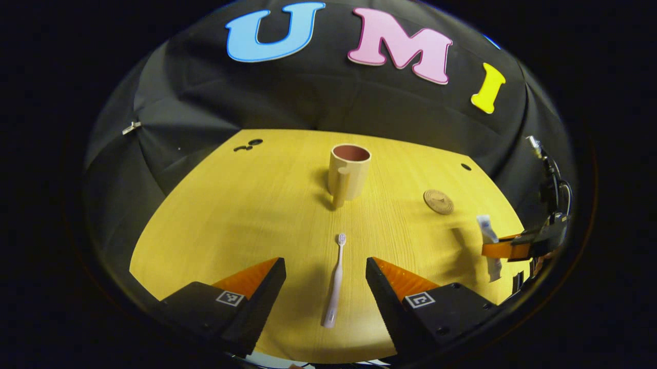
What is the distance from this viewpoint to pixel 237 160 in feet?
1.39

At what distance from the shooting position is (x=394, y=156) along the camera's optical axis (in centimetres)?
49.6

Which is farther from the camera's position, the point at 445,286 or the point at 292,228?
the point at 292,228

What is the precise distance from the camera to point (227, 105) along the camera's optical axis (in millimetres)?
456

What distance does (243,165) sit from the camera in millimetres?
406

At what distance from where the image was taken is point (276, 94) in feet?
1.49

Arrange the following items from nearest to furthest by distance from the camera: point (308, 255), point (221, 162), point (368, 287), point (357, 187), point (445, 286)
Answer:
1. point (445, 286)
2. point (368, 287)
3. point (308, 255)
4. point (357, 187)
5. point (221, 162)

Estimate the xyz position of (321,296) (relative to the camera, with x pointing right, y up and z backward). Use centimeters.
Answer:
(-0.7, -16.8, -17.9)

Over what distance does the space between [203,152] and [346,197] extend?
623 mm

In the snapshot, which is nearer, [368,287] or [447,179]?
[368,287]

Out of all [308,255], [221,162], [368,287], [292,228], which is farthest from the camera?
[221,162]

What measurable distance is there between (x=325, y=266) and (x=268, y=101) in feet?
1.91

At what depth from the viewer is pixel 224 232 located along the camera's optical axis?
0.795 ft

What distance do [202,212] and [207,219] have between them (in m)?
0.03

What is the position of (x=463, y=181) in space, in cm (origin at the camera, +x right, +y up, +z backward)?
(48.2, 3.0, -43.5)

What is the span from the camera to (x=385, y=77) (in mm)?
379

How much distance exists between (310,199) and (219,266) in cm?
22.6

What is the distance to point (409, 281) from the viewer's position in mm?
92

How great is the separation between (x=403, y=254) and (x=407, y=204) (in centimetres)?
14.1

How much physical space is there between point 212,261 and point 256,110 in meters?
0.56

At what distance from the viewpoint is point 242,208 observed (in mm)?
291

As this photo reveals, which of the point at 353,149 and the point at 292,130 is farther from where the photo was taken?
the point at 292,130

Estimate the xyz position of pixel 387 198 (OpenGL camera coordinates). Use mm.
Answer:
(135, -24, -348)
